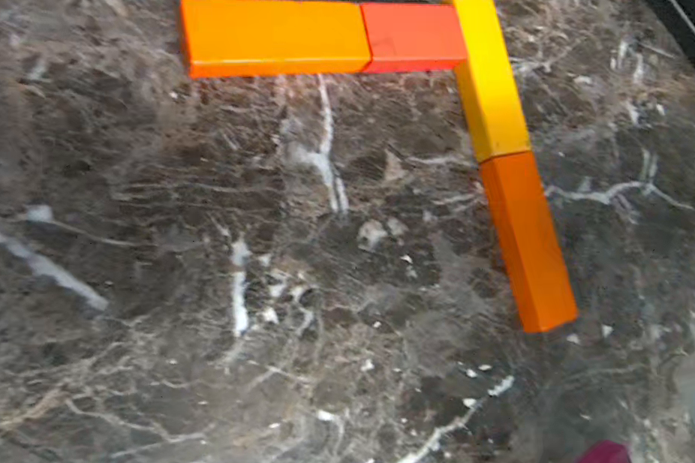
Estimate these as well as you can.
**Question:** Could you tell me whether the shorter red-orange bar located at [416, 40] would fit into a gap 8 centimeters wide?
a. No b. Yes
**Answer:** b

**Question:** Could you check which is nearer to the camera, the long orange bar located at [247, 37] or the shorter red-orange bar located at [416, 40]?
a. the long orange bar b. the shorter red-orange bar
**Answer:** a

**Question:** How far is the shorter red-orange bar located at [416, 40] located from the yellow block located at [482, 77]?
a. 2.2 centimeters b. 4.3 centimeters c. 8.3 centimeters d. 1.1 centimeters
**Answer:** b

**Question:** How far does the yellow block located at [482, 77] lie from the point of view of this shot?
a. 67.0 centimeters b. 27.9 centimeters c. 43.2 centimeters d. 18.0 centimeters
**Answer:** b

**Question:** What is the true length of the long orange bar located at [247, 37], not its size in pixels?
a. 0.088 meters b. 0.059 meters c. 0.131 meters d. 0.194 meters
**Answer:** a

